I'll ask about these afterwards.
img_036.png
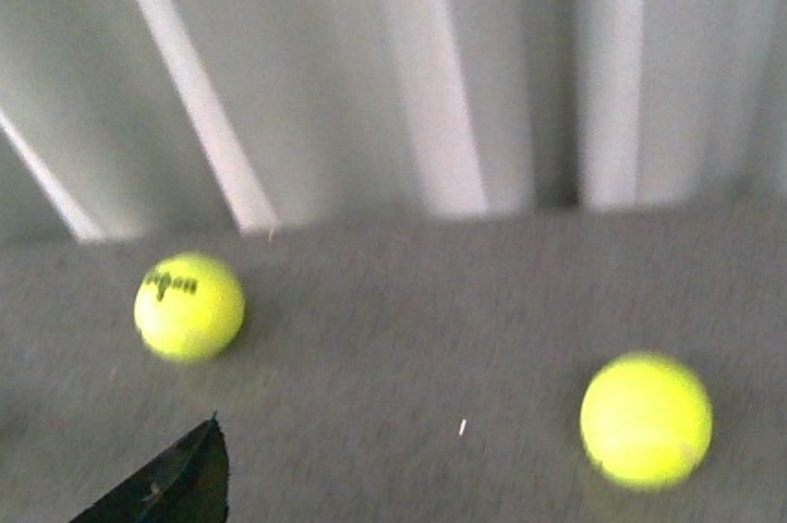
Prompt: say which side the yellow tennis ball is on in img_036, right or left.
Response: Right

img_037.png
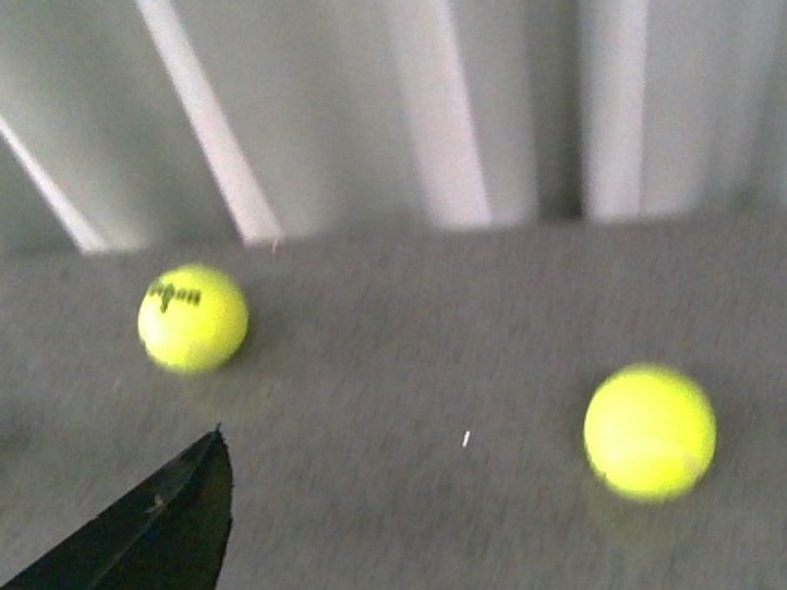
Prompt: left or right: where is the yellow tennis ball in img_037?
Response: Right

